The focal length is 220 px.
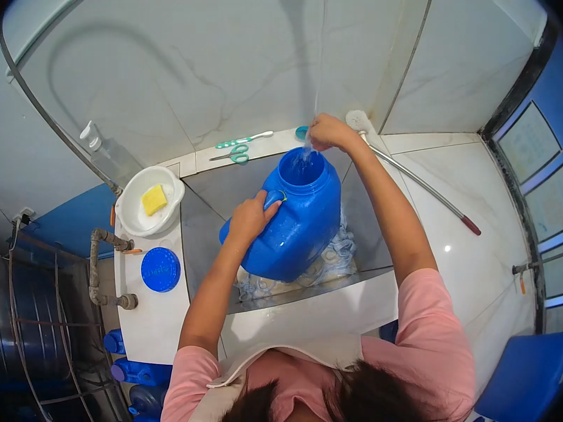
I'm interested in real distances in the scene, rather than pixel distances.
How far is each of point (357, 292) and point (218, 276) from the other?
324 millimetres

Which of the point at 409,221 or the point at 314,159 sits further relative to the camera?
the point at 314,159

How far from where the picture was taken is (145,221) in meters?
0.528

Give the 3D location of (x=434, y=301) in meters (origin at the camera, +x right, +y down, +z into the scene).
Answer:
(0.184, 0.108, 0.195)

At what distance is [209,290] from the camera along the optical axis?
344mm

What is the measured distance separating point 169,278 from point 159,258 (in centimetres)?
6.0

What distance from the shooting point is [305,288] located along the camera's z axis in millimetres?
851

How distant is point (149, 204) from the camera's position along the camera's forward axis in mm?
543

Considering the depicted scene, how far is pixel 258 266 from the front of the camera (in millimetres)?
482

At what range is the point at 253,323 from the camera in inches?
17.74

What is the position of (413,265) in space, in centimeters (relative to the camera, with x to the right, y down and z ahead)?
(19.2, 7.9, 26.6)

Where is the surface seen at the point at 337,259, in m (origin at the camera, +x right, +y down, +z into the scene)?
(0.240, 0.208, 0.892)

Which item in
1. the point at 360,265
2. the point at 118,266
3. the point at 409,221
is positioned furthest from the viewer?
the point at 360,265

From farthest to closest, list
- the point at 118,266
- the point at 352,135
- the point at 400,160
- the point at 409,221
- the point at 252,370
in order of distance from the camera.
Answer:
the point at 400,160
the point at 118,266
the point at 352,135
the point at 409,221
the point at 252,370

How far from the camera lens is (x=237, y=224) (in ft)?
1.350

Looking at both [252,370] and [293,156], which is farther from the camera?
[293,156]

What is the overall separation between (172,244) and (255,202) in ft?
0.897

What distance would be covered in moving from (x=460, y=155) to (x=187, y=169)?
976 mm

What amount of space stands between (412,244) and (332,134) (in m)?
0.214

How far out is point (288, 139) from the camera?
0.634 m

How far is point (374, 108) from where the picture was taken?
58.8 centimetres

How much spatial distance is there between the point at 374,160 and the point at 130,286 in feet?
2.191

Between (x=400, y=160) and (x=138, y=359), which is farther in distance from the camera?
(x=400, y=160)
